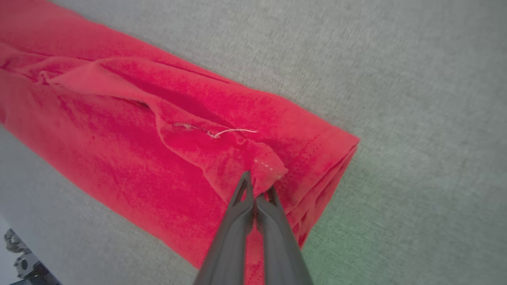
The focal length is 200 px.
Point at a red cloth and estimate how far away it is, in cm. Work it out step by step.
Location: (113, 108)
Edge pixels: (120, 214), (183, 60)
Apparent size = sqrt((183 - 120)**2 + (214 - 60)**2) = 166 px
Actual size ~ 13.5 cm
Distance from the camera = focal length * actual size / apparent size = 200 * 13.5 / 166 = 16.3 cm
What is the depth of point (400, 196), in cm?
12.0
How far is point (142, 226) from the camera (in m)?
0.153
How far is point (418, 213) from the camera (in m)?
0.118
